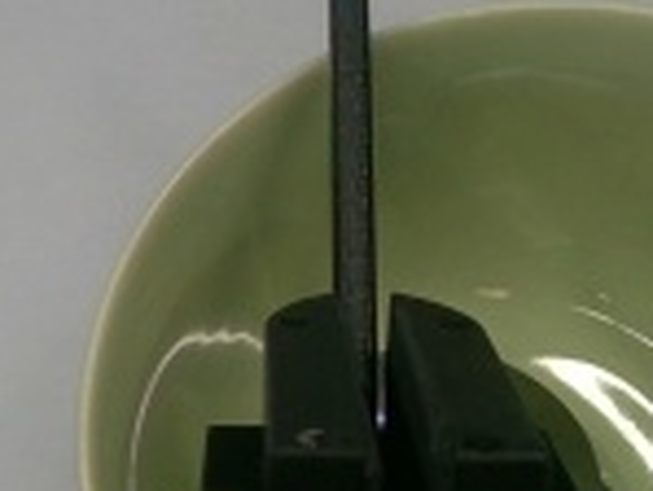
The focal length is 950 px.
Between the surface at (243, 146) and the thin black stick at (348, 41), the distance is 0.028 meters.
Between the surface at (76, 282) and the surface at (335, 94), the distance is 0.113 meters.
Between the surface at (493, 453) and the surface at (624, 124), the distance is 0.100 meters.
Between the surface at (379, 10) and the surface at (536, 322), the distance is 0.107 meters.
The thin black stick at (348, 41) has a depth from the camera of 0.127 meters.
